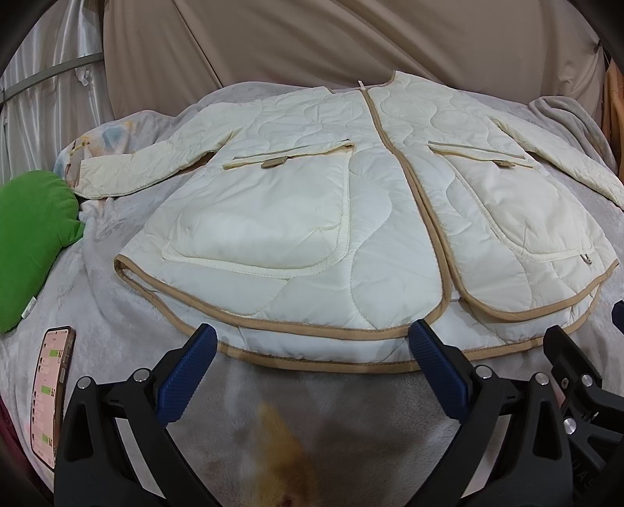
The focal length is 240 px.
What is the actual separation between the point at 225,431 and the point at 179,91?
86.8 cm

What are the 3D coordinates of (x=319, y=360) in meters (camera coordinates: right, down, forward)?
(0.004, 0.054, 0.114)

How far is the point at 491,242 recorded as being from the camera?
0.443 feet

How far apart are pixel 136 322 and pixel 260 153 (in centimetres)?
25.4

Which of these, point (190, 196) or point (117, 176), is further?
point (117, 176)

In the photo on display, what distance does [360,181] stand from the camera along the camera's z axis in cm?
20.6

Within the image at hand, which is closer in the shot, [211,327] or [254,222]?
[211,327]

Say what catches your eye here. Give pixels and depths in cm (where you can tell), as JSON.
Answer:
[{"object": "phone", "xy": [51, 394]}, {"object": "blanket", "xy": [117, 281], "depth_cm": 17.3}, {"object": "green cushion", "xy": [35, 242]}]

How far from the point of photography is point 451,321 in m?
0.11

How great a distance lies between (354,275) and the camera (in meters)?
0.14

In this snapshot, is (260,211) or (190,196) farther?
(190,196)

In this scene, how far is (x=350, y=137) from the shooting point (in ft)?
0.98

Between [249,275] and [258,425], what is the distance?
92mm

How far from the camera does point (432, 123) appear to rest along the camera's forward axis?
311 mm

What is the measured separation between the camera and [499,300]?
0.11 meters

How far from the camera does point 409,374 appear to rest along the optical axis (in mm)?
104

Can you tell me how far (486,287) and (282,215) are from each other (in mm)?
146

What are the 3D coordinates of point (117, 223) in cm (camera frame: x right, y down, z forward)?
(-29.6, -4.6, 27.6)
